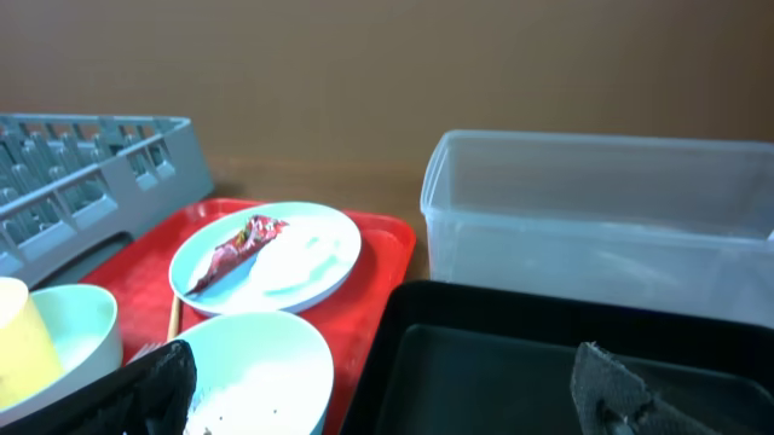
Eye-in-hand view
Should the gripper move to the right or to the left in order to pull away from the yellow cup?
Right.
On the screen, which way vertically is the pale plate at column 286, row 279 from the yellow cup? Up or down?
Up.
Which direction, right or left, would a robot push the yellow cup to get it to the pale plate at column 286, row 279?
Right.
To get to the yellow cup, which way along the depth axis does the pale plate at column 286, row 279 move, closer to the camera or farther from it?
Closer.
